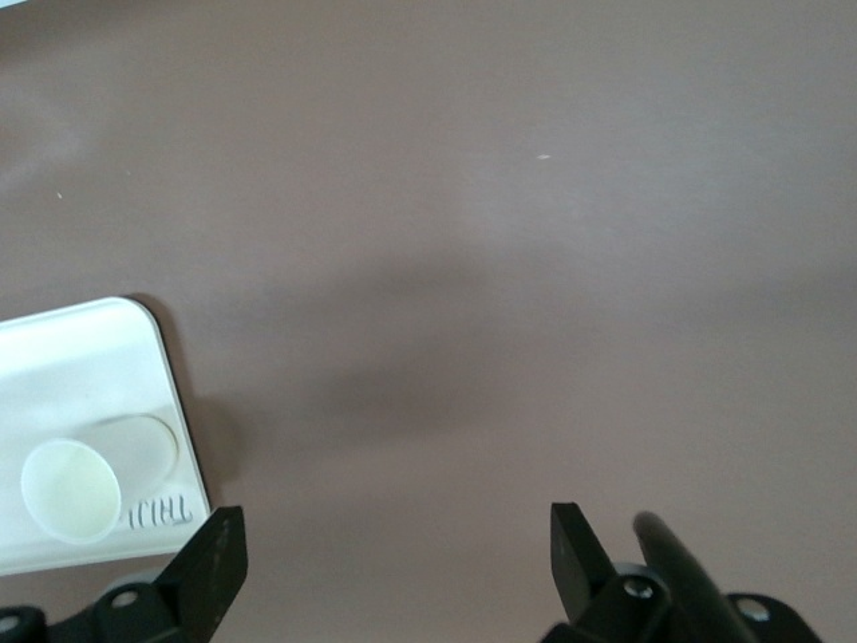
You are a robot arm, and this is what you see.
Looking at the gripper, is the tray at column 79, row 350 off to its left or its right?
Left, judging by the image.
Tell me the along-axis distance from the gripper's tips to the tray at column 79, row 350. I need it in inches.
10.5 inches from the fingertips.
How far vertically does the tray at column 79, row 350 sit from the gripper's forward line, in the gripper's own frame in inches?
I'd say 0.3 inches up.
